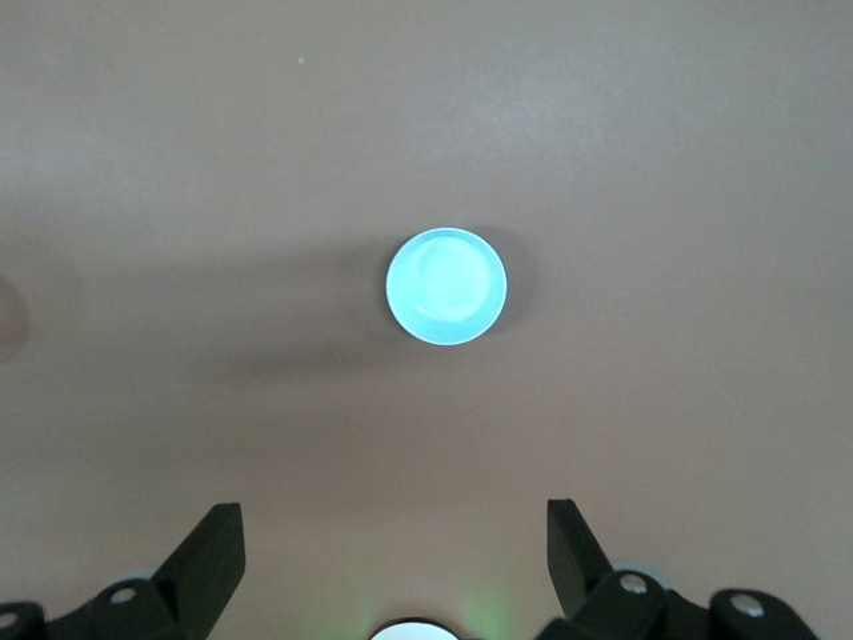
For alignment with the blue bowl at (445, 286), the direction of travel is right.
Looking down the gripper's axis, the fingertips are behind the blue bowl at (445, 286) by 39.4 centimetres.
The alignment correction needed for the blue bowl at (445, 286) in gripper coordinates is 3.1 centimetres right and 5.3 centimetres up.
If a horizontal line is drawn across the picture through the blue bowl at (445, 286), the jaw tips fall below it.
